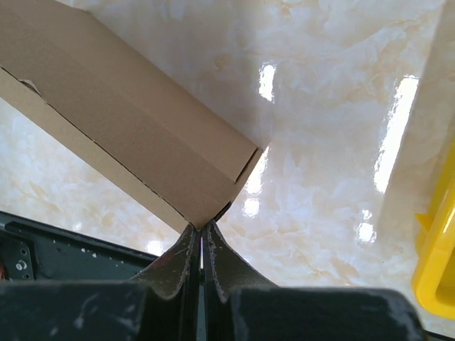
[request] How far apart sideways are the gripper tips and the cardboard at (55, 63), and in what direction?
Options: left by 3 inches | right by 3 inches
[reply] left by 3 inches
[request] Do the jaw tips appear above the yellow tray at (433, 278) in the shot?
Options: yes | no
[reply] yes
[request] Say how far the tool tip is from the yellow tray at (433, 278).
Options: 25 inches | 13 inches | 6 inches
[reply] 6 inches
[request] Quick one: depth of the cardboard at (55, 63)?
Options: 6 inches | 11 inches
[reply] 6 inches
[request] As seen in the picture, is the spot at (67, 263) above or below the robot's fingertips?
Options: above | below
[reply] below
